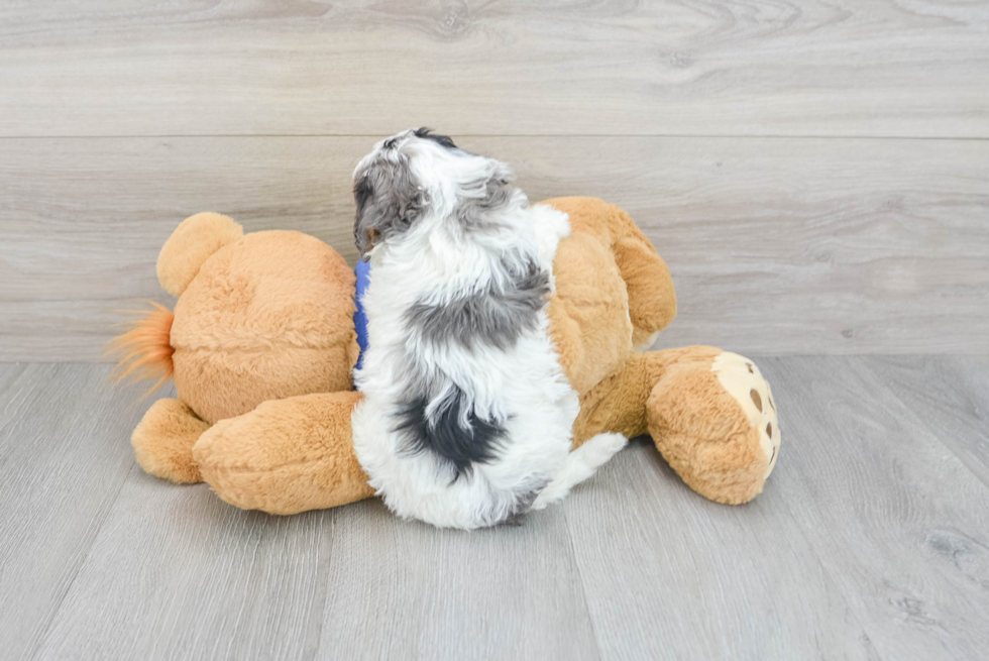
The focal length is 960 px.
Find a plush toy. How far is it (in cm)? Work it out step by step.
Pixel: (308, 354)
Opposite edges: (121, 364), (767, 384)
Span in the image = sqrt((767 - 121)^2 + (384 - 364)^2) = 646 px
Physical span ≈ 46.0 cm
Depth = focal length * physical span / span in the image = 960 * 46.0 / 646 = 68.4 cm
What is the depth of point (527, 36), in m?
0.759
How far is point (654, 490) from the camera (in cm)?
70.8
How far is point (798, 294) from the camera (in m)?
0.881
